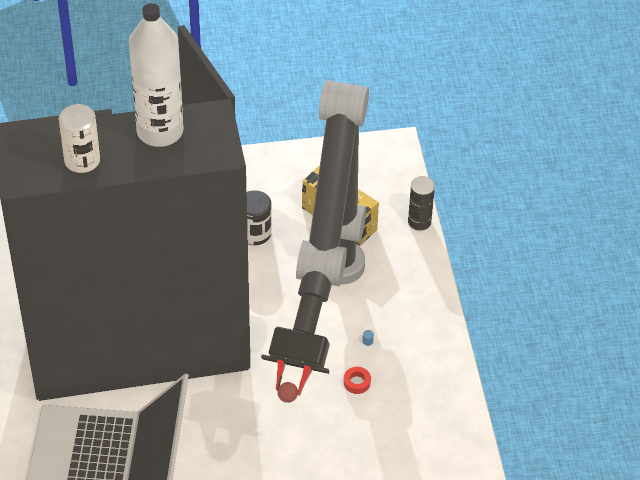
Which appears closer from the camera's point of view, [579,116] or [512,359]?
[512,359]

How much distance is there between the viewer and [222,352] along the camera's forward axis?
3.906 m

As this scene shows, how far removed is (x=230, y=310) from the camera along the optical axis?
3799 millimetres

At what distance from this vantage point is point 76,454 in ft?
12.528

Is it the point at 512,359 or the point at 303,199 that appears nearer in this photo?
the point at 303,199

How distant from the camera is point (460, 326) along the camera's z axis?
4.054 m

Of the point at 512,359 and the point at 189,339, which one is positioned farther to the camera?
the point at 512,359

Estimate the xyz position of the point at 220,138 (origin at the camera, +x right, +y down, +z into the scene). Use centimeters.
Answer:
(-18.6, -19.0, 351.6)

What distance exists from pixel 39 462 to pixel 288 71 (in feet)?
6.588

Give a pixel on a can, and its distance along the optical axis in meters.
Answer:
(258, 217), 4.109 meters

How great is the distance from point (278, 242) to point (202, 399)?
0.451 m

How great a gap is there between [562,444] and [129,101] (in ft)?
5.387

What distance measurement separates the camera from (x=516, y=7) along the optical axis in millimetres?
5697

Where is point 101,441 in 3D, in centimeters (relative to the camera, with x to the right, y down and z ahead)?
(-44.7, 41.2, 384.1)

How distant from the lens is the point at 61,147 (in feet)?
11.468

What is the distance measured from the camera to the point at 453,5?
224.34 inches

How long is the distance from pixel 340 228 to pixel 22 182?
633 mm

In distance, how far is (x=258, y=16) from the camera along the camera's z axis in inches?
222.66
